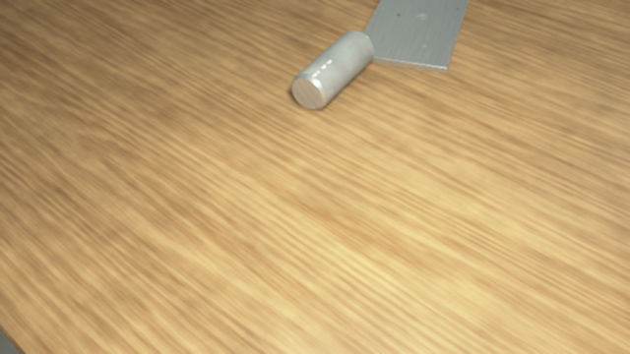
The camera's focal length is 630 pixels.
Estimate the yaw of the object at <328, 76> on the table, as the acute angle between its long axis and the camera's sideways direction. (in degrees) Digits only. 58
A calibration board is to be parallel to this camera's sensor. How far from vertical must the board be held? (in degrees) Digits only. 42
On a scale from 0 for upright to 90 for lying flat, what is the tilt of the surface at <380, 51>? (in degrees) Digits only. 90
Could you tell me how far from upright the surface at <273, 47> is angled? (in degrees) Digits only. 90
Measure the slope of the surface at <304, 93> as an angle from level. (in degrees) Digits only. 90
